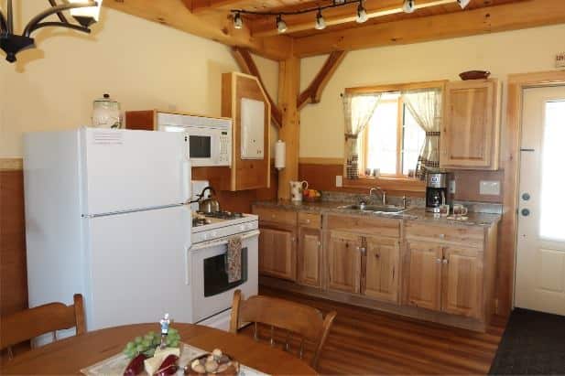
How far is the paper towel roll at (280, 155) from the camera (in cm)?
489.5
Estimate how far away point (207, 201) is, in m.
3.789
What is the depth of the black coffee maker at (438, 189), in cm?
409.0
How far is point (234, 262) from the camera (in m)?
3.490
